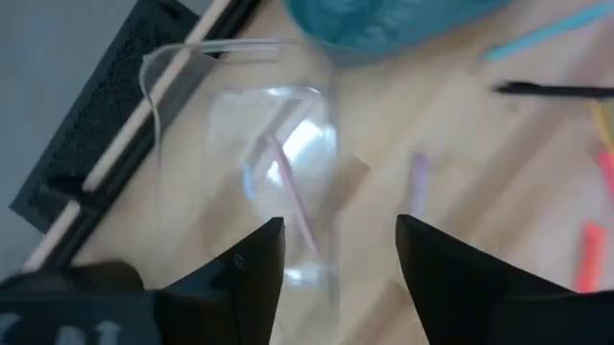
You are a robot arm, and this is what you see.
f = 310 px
Query: How far is it, along the gripper's heading, from the fingertips to the pink pencil located at x=292, y=195?
[A] 23.5 centimetres
[B] 11.3 centimetres
Result: [A]
